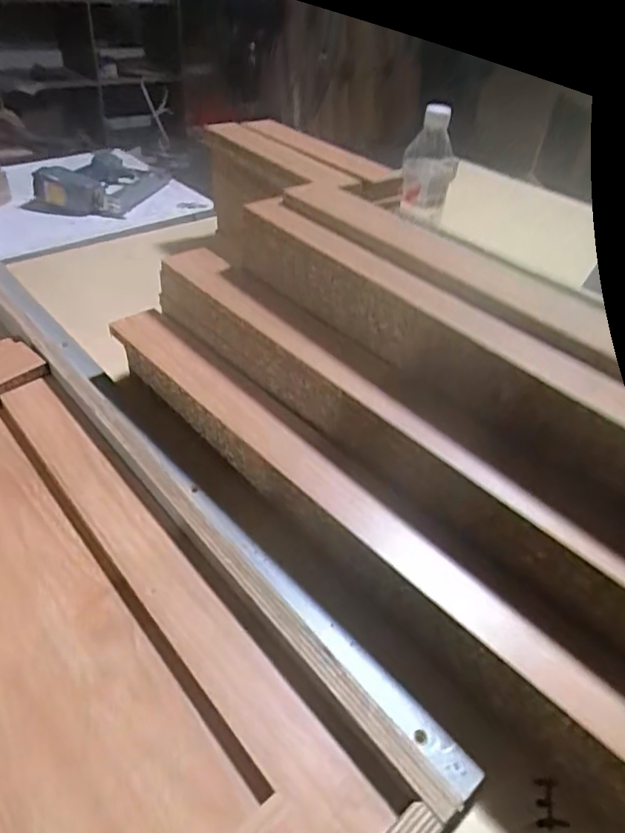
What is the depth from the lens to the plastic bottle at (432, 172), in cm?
82.7
